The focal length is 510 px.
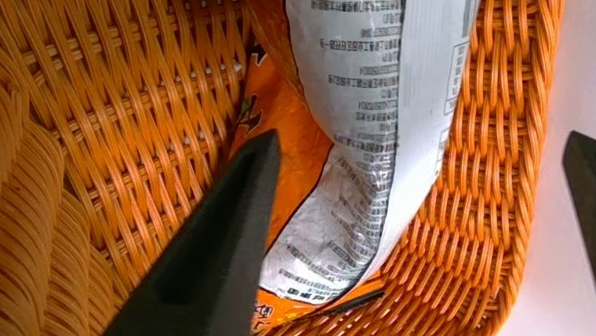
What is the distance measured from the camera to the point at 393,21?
12.1cm

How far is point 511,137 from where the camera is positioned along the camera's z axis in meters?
0.196

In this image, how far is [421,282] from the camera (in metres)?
0.255

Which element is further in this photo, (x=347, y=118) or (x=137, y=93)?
(x=137, y=93)

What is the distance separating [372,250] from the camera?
0.157 m

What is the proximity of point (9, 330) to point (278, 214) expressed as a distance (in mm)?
87

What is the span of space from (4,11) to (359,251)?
0.114m

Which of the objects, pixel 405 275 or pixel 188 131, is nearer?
pixel 188 131

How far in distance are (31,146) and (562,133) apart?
183 millimetres

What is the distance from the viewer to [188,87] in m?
0.177

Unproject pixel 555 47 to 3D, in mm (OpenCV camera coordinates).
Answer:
(94, -44, 174)

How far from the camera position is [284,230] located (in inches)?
6.65

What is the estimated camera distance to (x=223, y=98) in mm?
188

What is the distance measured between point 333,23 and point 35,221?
8.3 centimetres

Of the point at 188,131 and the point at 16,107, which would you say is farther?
the point at 188,131

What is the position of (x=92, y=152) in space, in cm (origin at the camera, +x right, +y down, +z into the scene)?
(-6.2, -0.5, 16.6)

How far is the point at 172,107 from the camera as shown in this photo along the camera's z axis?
0.580ft

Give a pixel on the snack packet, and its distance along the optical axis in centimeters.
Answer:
(372, 84), 12.8 centimeters
